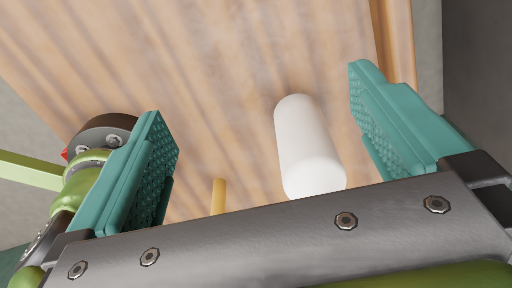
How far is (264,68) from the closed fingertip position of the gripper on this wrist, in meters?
0.327

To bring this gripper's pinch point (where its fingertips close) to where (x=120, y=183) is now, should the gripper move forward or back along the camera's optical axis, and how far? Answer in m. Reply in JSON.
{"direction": "back", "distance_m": 0.045}

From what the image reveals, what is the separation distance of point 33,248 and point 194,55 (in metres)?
0.320

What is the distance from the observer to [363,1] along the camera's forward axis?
0.409 meters

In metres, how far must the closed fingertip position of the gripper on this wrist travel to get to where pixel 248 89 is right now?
0.339

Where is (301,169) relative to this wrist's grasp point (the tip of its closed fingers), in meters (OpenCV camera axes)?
(0.053, 0.047, 0.192)

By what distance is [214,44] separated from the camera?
0.440m

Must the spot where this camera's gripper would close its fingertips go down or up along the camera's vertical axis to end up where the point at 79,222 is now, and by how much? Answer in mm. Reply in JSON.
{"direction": "down", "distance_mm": 43}

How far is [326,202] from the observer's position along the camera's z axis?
0.065 m

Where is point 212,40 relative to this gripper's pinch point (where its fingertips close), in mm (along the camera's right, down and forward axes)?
(-64, -136, 284)

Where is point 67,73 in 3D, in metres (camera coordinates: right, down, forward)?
(-0.295, -0.111, 0.462)

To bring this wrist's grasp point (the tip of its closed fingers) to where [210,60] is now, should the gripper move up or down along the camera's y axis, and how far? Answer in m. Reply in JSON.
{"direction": "up", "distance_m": 0.111}

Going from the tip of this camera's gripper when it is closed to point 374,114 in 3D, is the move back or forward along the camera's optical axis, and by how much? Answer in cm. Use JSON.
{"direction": "back", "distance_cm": 4.7}

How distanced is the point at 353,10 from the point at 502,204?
413 mm

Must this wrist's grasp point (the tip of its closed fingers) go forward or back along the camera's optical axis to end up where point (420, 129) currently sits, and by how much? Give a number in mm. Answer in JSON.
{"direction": "back", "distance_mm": 63}

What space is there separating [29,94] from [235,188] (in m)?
0.394

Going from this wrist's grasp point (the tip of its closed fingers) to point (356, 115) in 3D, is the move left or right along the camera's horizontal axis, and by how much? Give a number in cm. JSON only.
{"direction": "right", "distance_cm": 4.8}

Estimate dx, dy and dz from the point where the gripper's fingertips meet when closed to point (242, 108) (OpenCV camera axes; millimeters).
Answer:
(-23, -43, 351)

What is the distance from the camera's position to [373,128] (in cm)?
11.9

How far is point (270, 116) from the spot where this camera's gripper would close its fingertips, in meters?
0.364
